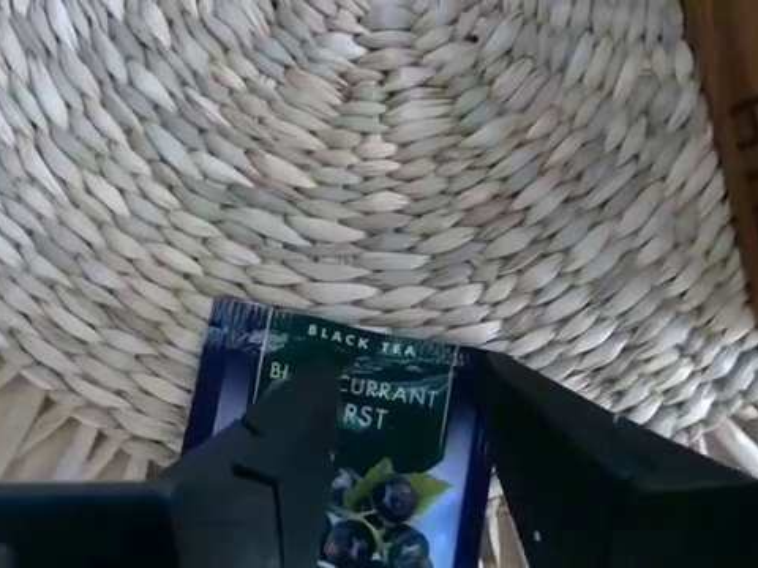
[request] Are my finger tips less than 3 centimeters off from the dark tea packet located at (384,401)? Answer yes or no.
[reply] yes
